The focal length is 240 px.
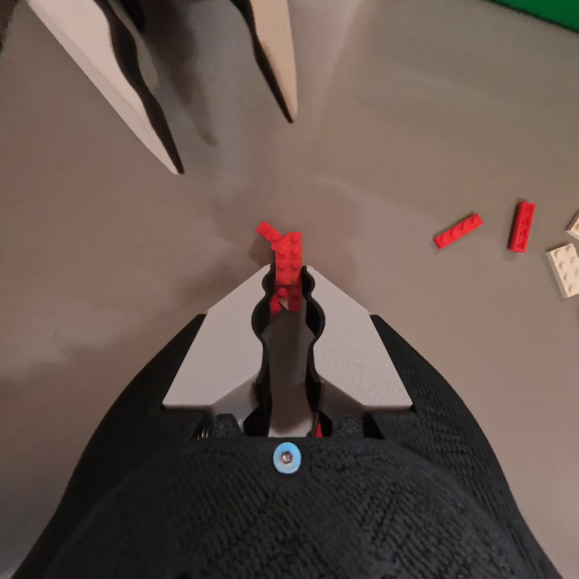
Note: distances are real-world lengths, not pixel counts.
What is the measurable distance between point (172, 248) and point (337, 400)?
0.464 ft

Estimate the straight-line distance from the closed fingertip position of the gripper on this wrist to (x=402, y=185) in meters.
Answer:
0.095

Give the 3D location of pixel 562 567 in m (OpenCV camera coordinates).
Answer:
(0.177, 0.180, 0.157)

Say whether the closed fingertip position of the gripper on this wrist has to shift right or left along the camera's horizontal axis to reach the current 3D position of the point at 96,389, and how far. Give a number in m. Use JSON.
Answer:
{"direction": "left", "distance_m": 0.124}

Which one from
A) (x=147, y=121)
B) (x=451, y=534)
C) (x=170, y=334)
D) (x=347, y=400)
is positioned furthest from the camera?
(x=170, y=334)

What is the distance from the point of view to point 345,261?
0.530 feet

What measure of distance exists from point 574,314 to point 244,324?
0.219 meters

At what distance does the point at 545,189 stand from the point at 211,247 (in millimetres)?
228

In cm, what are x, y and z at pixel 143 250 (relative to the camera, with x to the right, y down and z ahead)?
(-9.6, -2.5, 16.0)

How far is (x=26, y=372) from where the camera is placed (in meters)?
0.156

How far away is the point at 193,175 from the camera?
0.528 ft

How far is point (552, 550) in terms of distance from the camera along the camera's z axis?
15.8 centimetres

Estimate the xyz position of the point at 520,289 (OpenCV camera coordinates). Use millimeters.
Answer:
(154, 0, 162)

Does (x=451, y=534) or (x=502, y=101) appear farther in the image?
(x=502, y=101)

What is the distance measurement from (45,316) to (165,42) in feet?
0.647

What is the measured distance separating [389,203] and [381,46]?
10.7 cm

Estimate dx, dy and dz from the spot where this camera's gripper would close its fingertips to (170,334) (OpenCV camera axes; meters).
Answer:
(-0.077, 0.043, 0.005)

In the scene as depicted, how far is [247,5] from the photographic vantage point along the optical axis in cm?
8.4

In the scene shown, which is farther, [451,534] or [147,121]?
[147,121]

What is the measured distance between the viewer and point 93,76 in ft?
0.300

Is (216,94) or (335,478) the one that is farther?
(216,94)

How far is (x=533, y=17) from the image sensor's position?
16.6cm

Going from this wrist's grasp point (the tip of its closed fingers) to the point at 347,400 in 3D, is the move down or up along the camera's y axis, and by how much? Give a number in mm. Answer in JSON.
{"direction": "down", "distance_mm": 43}

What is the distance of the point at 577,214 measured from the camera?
16.3 cm

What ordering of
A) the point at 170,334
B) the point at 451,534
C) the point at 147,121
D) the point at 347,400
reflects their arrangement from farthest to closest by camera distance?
1. the point at 170,334
2. the point at 147,121
3. the point at 347,400
4. the point at 451,534

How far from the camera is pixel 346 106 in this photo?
16.3 centimetres

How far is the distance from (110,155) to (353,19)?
0.614ft
